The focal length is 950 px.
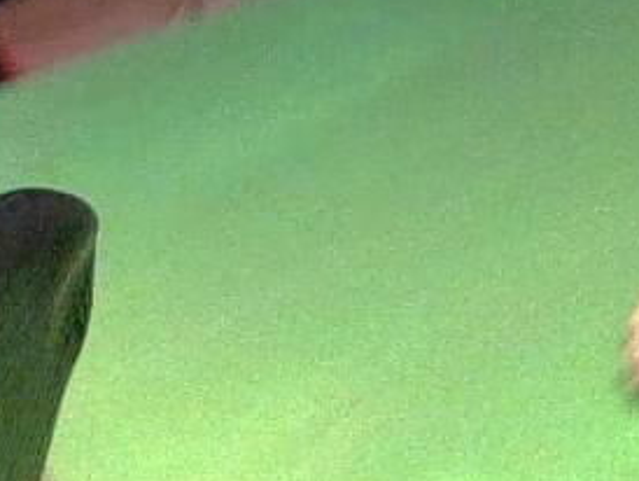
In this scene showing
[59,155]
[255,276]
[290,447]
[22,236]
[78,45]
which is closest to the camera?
[22,236]

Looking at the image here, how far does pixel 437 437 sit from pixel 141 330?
0.126 m

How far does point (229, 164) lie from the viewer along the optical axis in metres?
0.455

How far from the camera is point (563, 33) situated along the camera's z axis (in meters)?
0.507

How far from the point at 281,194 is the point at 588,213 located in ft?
0.445

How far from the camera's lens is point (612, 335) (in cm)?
34.3

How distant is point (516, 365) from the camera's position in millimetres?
339

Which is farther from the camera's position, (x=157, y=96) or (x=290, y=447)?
(x=157, y=96)

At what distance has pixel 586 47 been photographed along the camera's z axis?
1.612 ft

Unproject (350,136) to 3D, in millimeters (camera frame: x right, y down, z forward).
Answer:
(15, -51, 459)

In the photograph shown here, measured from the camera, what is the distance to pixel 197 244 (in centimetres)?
41.4

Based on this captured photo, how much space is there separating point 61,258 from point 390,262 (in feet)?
0.994

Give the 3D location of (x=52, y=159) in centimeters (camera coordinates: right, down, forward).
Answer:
(-13.5, -4.1, 47.8)

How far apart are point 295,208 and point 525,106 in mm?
129

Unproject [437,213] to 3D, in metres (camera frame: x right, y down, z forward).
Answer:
(0.051, -0.012, 0.408)

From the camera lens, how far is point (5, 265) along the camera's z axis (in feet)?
0.261

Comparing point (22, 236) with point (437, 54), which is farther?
point (437, 54)

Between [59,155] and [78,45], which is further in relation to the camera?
[78,45]

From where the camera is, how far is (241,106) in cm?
49.4

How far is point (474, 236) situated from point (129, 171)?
6.84 inches

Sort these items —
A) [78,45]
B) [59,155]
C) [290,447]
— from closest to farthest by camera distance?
[290,447] < [59,155] < [78,45]

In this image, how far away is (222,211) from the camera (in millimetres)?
429

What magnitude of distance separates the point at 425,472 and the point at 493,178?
0.155m
